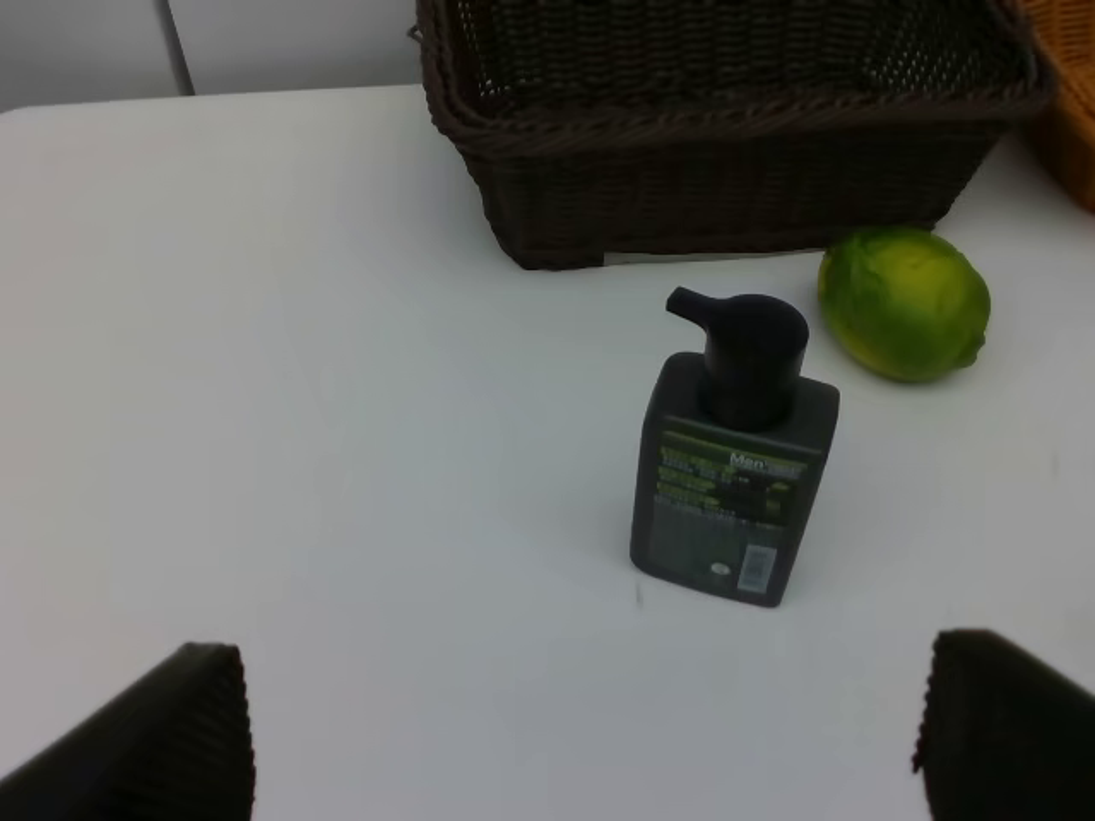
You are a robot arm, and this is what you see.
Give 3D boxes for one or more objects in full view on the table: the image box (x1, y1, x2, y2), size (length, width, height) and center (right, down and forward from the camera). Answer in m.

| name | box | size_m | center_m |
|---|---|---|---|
| black pump bottle | [631, 289, 840, 607] | [0.061, 0.036, 0.131] | [0.066, 0.020, 0.376] |
| green lime | [818, 227, 991, 381] | [0.077, 0.045, 0.056] | [0.160, -0.045, 0.480] |

